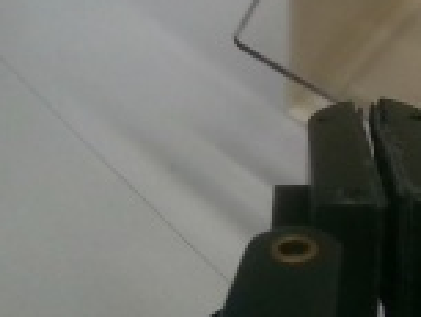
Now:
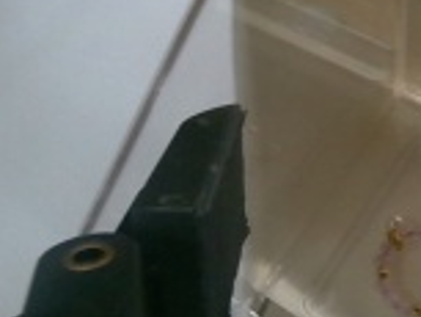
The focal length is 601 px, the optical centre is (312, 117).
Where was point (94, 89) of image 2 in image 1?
out of view
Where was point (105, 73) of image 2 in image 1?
out of view
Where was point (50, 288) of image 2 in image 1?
on the gripper
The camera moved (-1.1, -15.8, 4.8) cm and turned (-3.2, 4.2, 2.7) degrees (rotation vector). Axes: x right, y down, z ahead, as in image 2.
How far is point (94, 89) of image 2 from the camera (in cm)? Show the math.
Match in image 1: out of view, so can't triangulate
Depth ≈ 38.3 cm
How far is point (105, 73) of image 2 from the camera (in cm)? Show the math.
Match in image 1: out of view, so can't triangulate
Depth ≈ 38.9 cm
